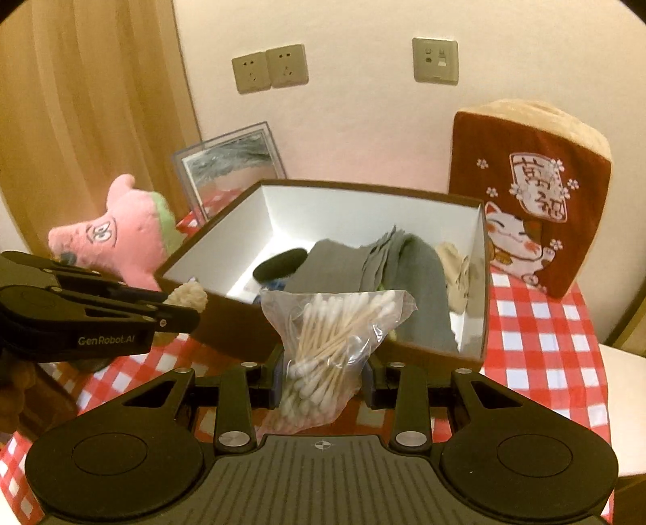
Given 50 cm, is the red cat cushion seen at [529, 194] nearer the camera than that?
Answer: yes
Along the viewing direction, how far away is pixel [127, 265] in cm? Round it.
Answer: 41 cm
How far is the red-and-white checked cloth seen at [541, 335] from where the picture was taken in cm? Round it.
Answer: 31 cm
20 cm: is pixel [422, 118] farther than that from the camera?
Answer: yes
